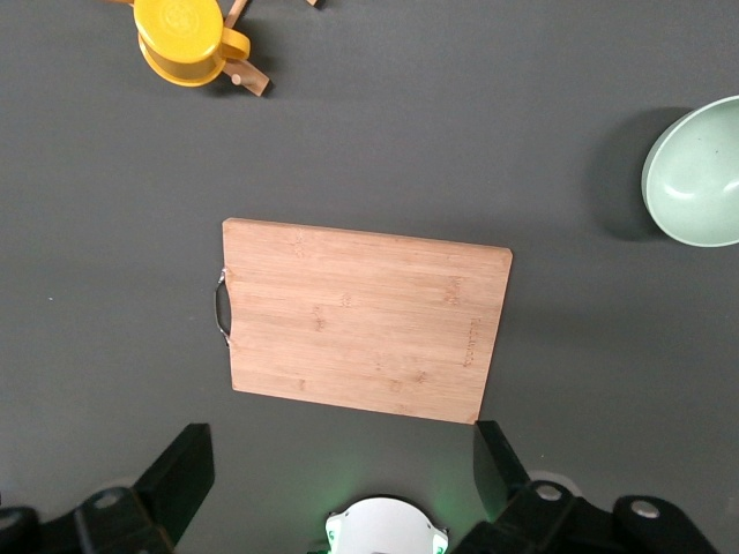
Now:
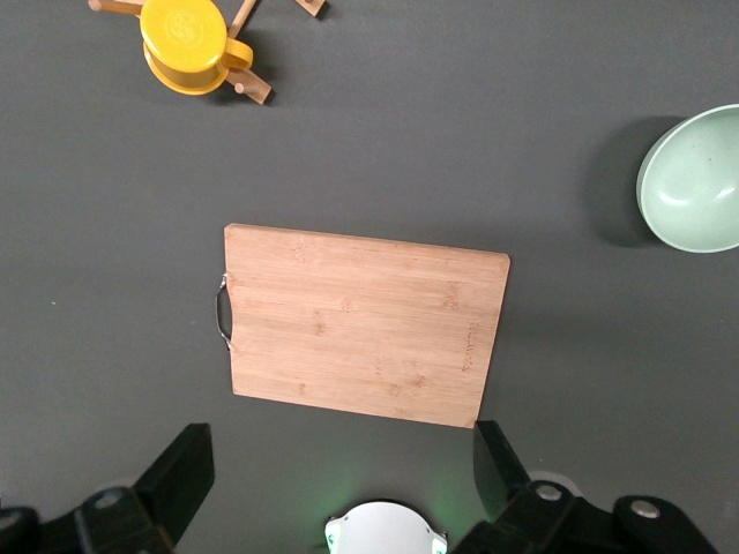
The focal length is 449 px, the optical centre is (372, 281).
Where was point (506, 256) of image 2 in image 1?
[508, 251]
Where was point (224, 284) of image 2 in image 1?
[223, 279]
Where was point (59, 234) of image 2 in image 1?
[55, 229]
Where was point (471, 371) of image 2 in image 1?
[473, 366]
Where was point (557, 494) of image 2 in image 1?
on the gripper
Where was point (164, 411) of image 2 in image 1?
[163, 407]
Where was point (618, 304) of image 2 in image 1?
[621, 299]
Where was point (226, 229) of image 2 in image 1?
[225, 223]
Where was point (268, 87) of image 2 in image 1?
[266, 78]
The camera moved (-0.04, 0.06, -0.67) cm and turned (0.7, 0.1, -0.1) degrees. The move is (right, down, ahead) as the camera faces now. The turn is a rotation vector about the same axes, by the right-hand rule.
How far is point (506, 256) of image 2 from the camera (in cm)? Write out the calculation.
In image 1: (508, 251)
Lens distortion: small
Without the rotation = (508, 251) rotated by (-0.7, -0.1, 0.1) degrees = (507, 257)
Parallax in x = 507 - 506 = 1 px, too small to triangulate
Depth: about 50.0 cm
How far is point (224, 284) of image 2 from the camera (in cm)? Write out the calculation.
In image 1: (223, 279)
Lens distortion: small
Without the rotation = (223, 279) rotated by (-0.7, -0.1, 0.1) degrees = (222, 284)
Parallax in x = 222 - 224 = -2 px, too small to triangulate
Depth: about 56.2 cm
